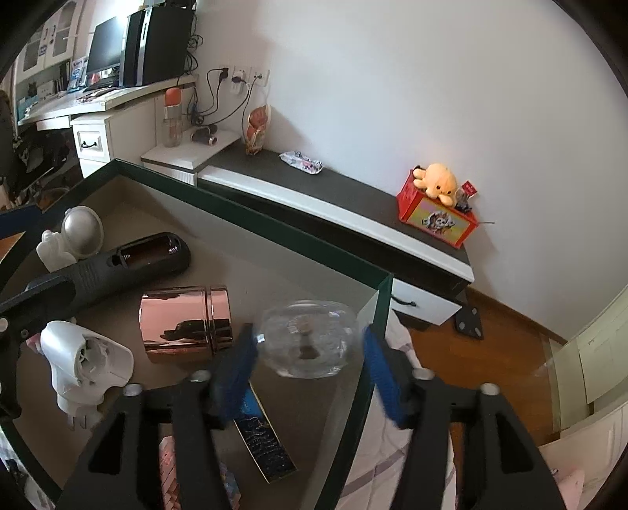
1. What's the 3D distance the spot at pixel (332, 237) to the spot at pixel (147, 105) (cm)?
92.0 cm
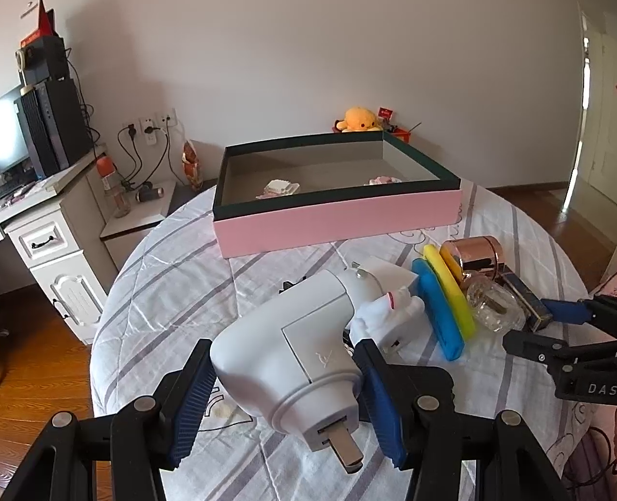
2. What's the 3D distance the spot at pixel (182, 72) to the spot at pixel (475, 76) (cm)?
164.4 cm
